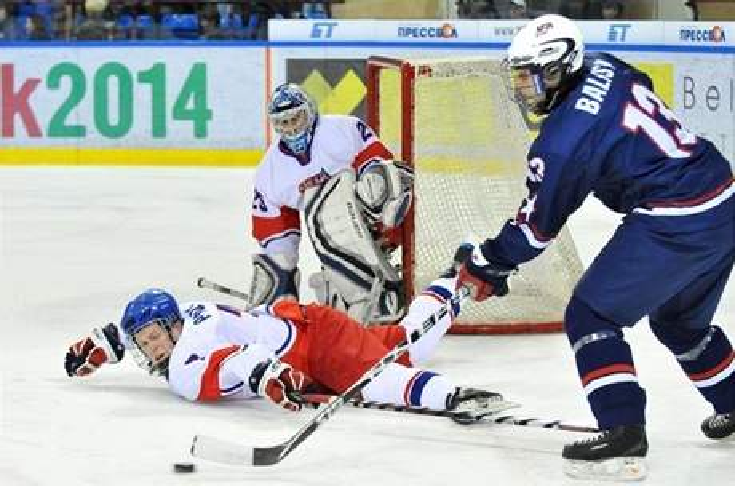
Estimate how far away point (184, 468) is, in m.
7.65
